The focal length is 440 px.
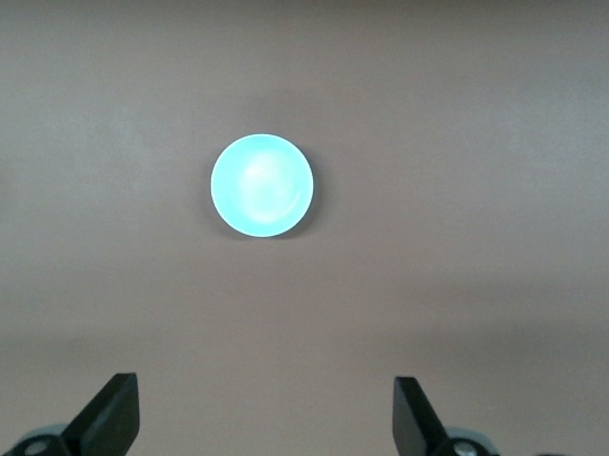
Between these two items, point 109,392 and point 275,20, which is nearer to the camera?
point 109,392

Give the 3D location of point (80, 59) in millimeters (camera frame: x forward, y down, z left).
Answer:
(549, -215, 285)

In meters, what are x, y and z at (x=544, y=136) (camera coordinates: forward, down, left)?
(0.548, -0.115, -0.300)

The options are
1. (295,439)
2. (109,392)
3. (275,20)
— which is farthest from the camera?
(295,439)

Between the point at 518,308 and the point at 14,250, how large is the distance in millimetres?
663

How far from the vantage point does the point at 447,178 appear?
55.4cm

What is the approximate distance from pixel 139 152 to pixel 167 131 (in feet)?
0.151

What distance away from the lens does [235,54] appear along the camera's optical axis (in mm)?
546

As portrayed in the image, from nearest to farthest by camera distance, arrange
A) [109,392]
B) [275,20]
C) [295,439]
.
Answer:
[109,392] → [275,20] → [295,439]

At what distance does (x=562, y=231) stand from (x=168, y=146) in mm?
513

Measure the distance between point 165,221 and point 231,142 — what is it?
0.435 feet

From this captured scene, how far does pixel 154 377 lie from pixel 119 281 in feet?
0.447

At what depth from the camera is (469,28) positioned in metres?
0.540

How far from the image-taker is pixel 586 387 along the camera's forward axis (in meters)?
0.570

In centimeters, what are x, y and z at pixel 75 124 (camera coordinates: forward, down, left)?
(55.5, -13.3, 29.5)

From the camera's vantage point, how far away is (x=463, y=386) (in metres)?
0.572

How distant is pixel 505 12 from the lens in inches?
21.18

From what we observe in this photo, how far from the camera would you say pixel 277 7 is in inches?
21.32

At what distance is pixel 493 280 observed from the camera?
22.12 inches

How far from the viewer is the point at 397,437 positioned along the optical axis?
0.143 m

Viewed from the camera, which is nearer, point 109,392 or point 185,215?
point 109,392

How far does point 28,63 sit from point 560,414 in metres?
0.828

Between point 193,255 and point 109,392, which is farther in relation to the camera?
point 193,255
